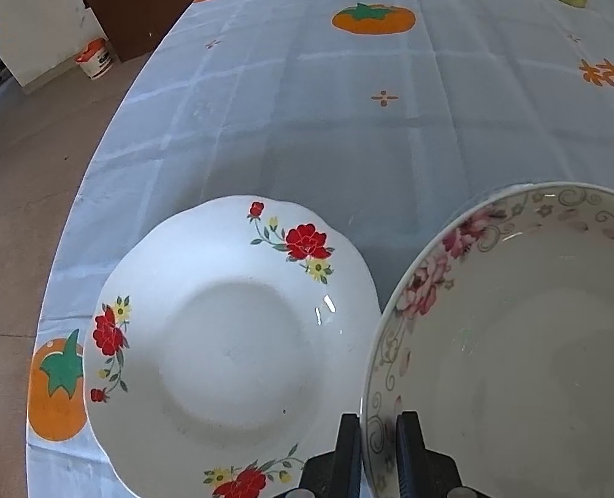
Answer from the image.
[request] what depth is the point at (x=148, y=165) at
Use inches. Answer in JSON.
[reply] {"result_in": 12.0}
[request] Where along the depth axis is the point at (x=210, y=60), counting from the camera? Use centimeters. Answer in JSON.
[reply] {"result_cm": 37.5}
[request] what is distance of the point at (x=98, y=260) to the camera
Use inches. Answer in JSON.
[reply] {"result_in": 10.6}
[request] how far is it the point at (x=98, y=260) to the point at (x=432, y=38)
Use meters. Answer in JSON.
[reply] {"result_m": 0.361}
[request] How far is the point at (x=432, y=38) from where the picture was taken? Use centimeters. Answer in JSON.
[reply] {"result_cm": 32.6}
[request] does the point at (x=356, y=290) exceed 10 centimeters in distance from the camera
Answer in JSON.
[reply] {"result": true}
